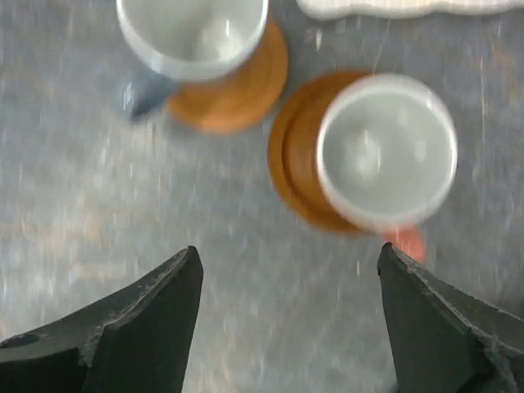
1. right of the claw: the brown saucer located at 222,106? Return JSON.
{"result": false}
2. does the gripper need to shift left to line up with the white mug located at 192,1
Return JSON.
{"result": true}
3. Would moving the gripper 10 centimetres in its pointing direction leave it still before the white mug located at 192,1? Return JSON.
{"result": true}
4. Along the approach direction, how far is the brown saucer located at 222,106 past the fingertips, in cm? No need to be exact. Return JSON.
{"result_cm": 15}
